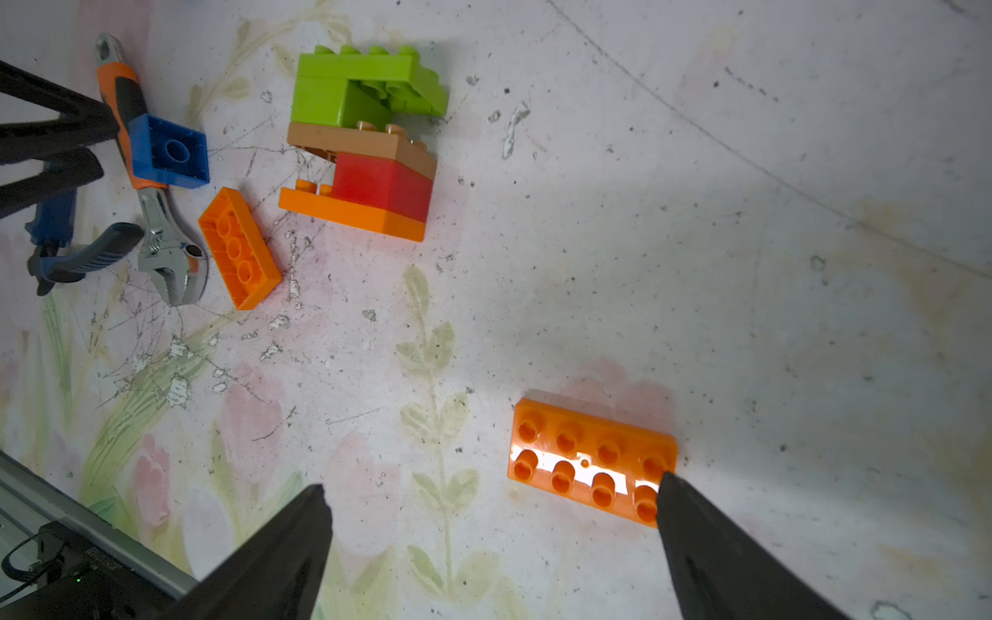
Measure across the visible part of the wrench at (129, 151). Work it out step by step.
Real size ≈ 18.3 cm
Edge pixels: (97, 68), (188, 304)
Size in the image = √((188 - 97)² + (304 - 68)²) = 253 px
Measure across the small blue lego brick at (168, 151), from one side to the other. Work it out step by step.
Real size ≈ 3.6 cm
Edge pixels: (161, 182), (175, 124)
Size in the image = √((175 - 161)² + (182 - 124)²) = 60 px
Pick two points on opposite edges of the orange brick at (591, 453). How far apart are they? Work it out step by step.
Real size ≈ 3.3 cm
Edge pixels: (579, 502), (600, 418)
Size in the image = √((600 - 579)² + (502 - 418)²) = 87 px
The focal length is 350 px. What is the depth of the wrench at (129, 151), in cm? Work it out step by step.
Depth = focal length × real size / size in the image = 350 × 18.3 / 253 = 25.3 cm
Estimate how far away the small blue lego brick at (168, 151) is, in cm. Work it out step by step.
Depth = focal length × real size / size in the image = 350 × 3.6 / 60 = 21.0 cm
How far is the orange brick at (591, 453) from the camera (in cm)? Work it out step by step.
Depth = focal length × real size / size in the image = 350 × 3.3 / 87 = 13.3 cm
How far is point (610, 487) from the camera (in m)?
0.133
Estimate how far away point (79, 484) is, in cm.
31.0
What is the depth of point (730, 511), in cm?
13.1
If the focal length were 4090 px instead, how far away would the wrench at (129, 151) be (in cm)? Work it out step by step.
Depth = focal length × real size / size in the image = 4090 × 18.3 / 253 = 295.8 cm
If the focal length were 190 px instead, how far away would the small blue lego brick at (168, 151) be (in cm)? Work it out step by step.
Depth = focal length × real size / size in the image = 190 × 3.6 / 60 = 11.4 cm
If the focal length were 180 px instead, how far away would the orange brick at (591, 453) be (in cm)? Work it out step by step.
Depth = focal length × real size / size in the image = 180 × 3.3 / 87 = 6.8 cm
